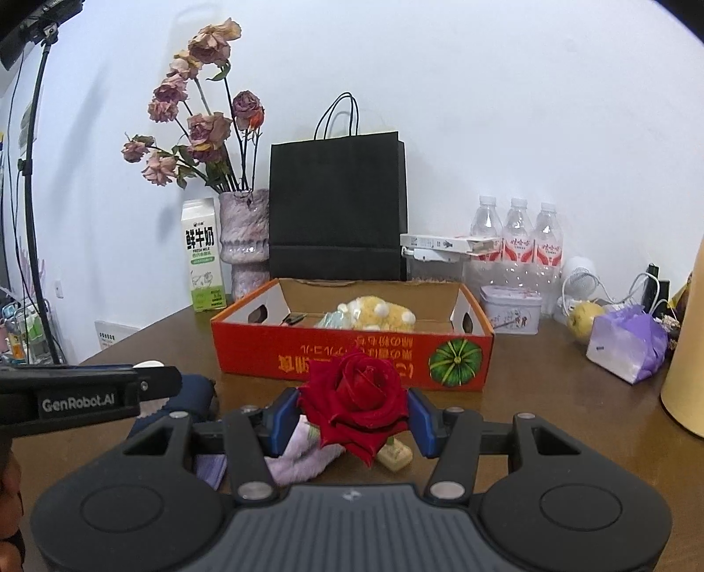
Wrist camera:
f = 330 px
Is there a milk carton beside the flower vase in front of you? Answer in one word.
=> Yes
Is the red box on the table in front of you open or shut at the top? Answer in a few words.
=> Open at the top
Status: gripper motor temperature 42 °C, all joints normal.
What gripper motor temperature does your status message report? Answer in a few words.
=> 42 °C
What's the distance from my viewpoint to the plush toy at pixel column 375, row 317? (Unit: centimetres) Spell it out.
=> Forty centimetres
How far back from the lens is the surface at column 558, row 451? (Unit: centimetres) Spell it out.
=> Seven centimetres
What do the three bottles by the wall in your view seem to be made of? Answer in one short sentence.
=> They seem to be made of clear plastic.
